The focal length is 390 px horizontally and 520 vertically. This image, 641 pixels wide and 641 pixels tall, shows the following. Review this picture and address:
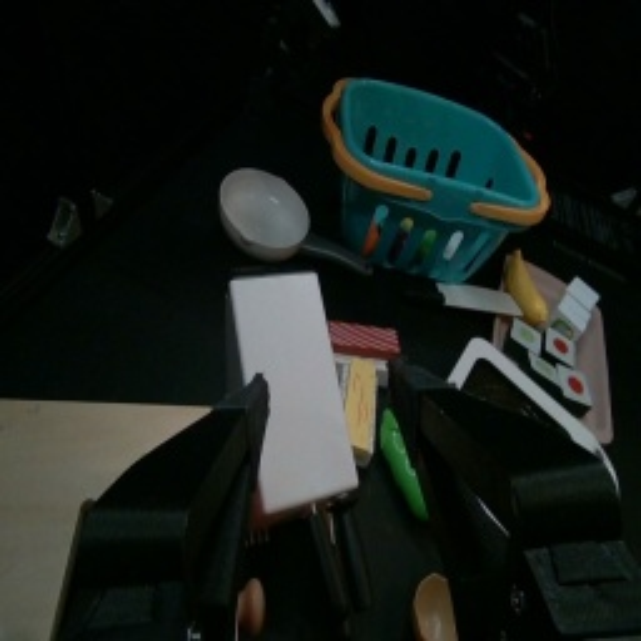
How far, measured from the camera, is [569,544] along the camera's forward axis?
7.2 cm

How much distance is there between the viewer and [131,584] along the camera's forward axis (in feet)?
0.22

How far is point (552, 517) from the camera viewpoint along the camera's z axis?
0.07 metres

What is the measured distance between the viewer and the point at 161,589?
6.8 cm

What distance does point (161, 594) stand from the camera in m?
0.07

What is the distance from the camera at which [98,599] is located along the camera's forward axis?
0.07 metres

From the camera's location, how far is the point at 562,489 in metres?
0.07
